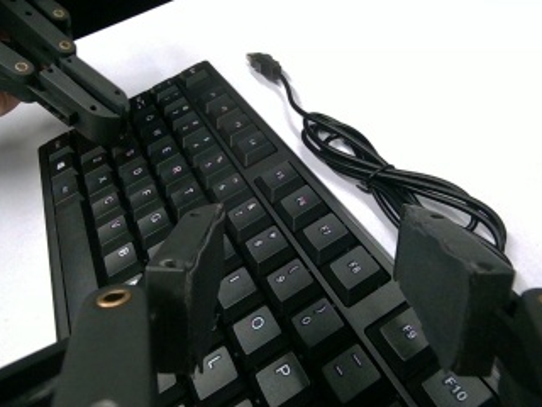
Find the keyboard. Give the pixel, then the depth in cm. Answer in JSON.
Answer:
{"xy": [171, 161], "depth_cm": 19.5}

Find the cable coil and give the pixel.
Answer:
[376, 180]

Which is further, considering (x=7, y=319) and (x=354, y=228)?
(x=7, y=319)

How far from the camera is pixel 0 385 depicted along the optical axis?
0.055 metres

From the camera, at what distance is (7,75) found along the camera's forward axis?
0.173 meters

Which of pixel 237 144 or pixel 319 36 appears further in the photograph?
pixel 319 36

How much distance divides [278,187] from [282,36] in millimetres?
182

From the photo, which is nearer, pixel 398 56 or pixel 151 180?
pixel 151 180

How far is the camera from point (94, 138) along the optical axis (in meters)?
0.191

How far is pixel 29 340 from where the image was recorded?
16.7 centimetres

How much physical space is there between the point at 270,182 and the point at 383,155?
67mm

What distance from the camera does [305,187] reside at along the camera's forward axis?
0.160 m

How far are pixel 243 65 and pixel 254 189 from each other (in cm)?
14.8

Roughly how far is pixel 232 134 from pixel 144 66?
0.165 metres

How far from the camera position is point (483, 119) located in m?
0.194

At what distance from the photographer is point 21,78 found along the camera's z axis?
0.173 metres

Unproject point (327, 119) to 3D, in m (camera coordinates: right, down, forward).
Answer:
(0.034, -0.050, 0.218)

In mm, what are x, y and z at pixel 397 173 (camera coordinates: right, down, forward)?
(58, -14, 168)

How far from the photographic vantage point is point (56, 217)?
0.192 metres
